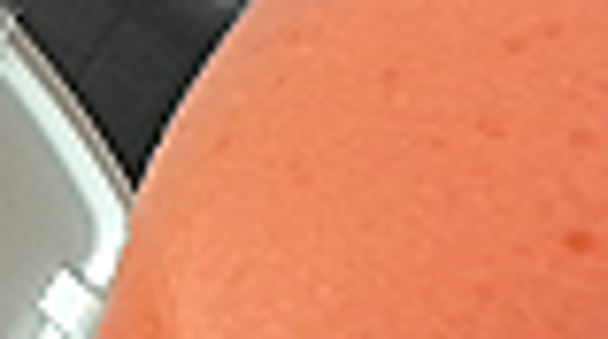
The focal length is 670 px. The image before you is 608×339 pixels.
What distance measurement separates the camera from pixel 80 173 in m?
0.243

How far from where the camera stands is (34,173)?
0.239 meters

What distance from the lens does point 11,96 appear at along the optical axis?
0.226m

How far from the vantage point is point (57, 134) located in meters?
0.235

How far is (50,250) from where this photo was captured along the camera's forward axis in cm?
25.0

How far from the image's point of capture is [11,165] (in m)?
0.234

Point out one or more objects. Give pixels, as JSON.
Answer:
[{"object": "sponge", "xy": [527, 181]}]
